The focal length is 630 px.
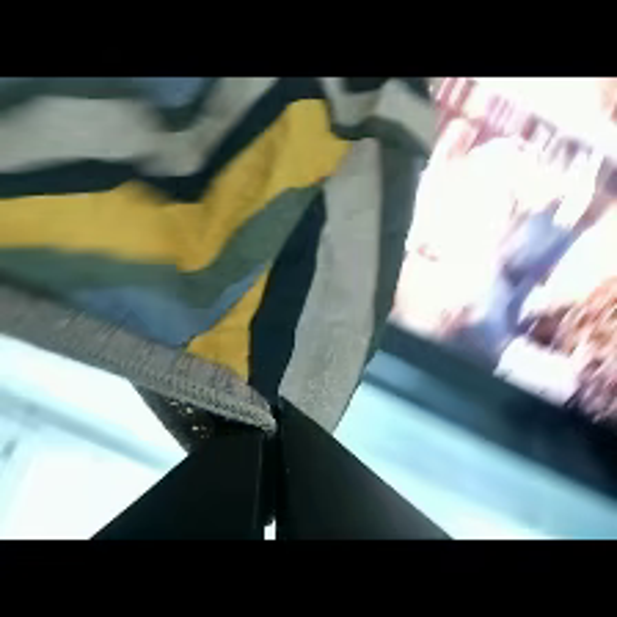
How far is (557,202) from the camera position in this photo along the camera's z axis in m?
0.38

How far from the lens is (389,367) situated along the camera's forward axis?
43.7 centimetres

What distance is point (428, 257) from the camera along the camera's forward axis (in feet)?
1.31

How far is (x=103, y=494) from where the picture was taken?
471 mm

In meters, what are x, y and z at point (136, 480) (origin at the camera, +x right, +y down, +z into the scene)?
(-0.097, 0.103, 0.465)

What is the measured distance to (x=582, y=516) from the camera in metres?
0.46

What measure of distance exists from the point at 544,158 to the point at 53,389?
351 mm

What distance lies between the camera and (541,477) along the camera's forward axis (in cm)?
45.8

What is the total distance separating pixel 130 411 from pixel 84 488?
75mm

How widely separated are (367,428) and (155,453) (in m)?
0.15

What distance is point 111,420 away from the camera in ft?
1.48

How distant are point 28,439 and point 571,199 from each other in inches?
15.54

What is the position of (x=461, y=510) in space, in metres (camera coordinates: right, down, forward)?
(0.143, 0.126, 0.469)

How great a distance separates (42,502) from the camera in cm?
47.4

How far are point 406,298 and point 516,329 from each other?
0.248 feet

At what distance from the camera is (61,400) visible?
449 millimetres

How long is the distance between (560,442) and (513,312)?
0.350 feet

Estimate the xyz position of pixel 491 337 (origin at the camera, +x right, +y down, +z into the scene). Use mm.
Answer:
(149, -3, 421)
